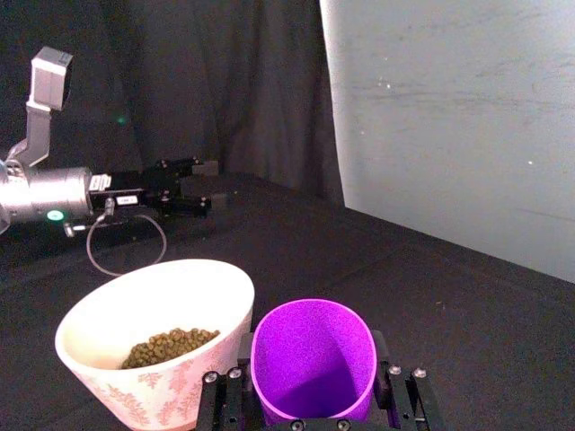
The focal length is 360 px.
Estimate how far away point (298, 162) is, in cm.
97.0
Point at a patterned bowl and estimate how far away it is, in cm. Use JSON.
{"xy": [190, 294], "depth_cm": 31.1}
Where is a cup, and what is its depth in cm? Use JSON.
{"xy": [314, 358], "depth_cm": 17.0}
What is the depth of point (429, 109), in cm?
74.1
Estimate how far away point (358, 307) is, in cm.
35.3
